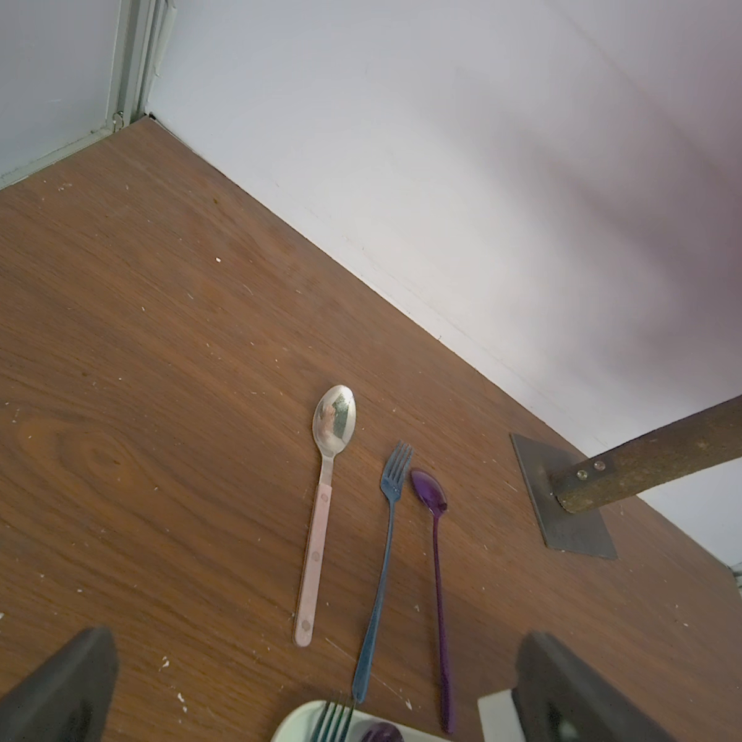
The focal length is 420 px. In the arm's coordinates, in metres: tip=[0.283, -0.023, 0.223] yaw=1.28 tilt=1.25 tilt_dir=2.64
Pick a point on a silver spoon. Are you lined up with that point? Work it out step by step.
Silver spoon: pixel (334, 421)
Spot straight below the gripper: (114, 730)
Gap right in the picture ≈ 0.125 m
Gap up in the picture ≈ 0.221 m
Picture right, in the arm's axes = (cos(yaw), sin(yaw)) = (cos(1.28), sin(1.28)) = (0.287, 0.958)
Picture up, in the arm's axes = (-sin(yaw), cos(yaw)) = (-0.958, 0.287)
Move = gap right · picture right + gap up · picture up = 0.125 · (0.287, 0.958) + 0.221 · (-0.958, 0.287) = (-0.176, 0.183) m
Target = tip + move = (0.283, -0.023) + (-0.176, 0.183) = (0.107, 0.160) m
Distance to move = √((-0.176)² + 0.183²) = 0.254 m
Lined up (within 0.02 m)? 0.254 ≥ 0.02, so no
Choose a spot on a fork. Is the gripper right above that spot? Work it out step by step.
Fork: pixel (400, 459)
Spot straight below the gripper: (114, 730)
Gap right in the picture ≈ 0.219 m
Gap up in the picture ≈ 0.222 m
Picture right, in the arm's axes = (cos(yaw), sin(yaw)) = (cos(1.28), sin(1.28)) = (0.287, 0.958)
Picture up, in the arm's axes = (-sin(yaw), cos(yaw)) = (-0.958, 0.287)
Move = gap right · picture right + gap up · picture up = 0.219 · (0.287, 0.958) + 0.222 · (-0.958, 0.287) = (-0.150, 0.274) m
Target = tip + move = (0.283, -0.023) + (-0.150, 0.274) = (0.133, 0.251) m
Distance to move = √((-0.150)² + 0.274²) = 0.312 m
Lined up (within 0.02 m)? 0.312 ≥ 0.02, so no
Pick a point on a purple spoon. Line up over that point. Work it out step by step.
Purple spoon: pixel (429, 490)
Spot straight below the gripper: (114, 730)
Gap right in the picture ≈ 0.244 m
Gap up in the picture ≈ 0.192 m
Picture right, in the arm's axes = (cos(yaw), sin(yaw)) = (cos(1.28), sin(1.28)) = (0.287, 0.958)
Picture up, in the arm's axes = (-sin(yaw), cos(yaw)) = (-0.958, 0.287)
Move = gap right · picture right + gap up · picture up = 0.244 · (0.287, 0.958) + 0.192 · (-0.958, 0.287) = (-0.114, 0.289) m
Target = tip + move = (0.283, -0.023) + (-0.114, 0.289) = (0.169, 0.266) m
Distance to move = √((-0.114)² + 0.289²) = 0.311 m
Lined up before the move (within 0.02 m)? 0.311 ≥ 0.02, so no
